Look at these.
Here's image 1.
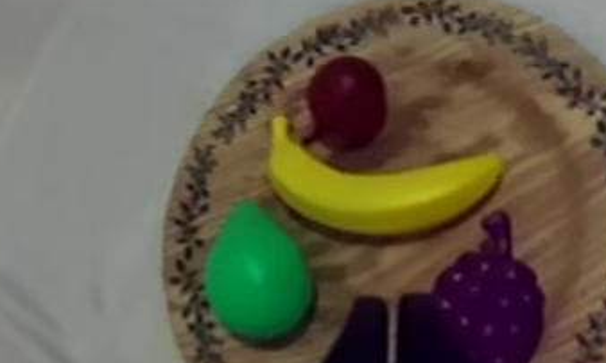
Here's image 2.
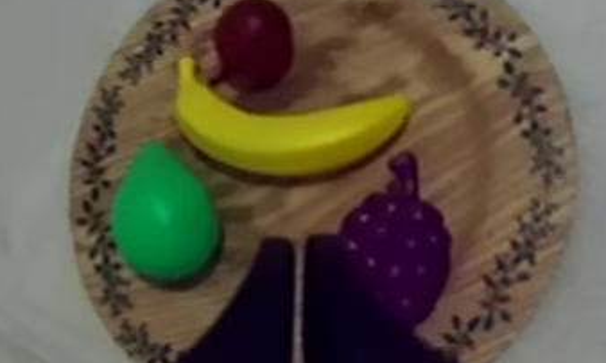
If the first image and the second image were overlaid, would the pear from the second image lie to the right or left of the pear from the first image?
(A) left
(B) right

A

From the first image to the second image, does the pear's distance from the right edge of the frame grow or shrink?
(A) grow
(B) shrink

A

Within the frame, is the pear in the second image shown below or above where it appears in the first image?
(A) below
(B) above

B

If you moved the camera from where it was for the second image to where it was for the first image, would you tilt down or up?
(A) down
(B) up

B

